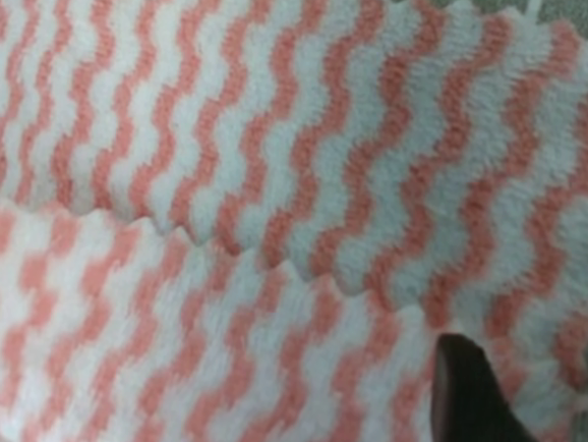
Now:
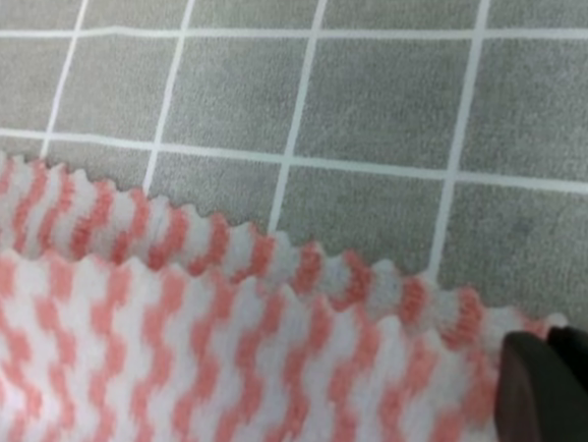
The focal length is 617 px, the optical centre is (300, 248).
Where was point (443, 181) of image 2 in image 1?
out of view
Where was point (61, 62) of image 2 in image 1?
out of view
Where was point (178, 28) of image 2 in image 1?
out of view
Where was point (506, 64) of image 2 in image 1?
out of view
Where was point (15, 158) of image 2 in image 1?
out of view
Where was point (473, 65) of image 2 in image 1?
out of view
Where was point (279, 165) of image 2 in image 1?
out of view
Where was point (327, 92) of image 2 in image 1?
out of view
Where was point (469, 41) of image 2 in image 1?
out of view
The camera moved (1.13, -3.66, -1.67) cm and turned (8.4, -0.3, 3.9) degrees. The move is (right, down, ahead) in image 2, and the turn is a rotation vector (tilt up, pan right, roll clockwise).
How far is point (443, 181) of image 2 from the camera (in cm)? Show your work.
Same point in image 1: out of view, so can't triangulate
Depth ≈ 16.0 cm
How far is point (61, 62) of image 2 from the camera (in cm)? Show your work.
Same point in image 1: out of view, so can't triangulate
Depth ≈ 22.5 cm
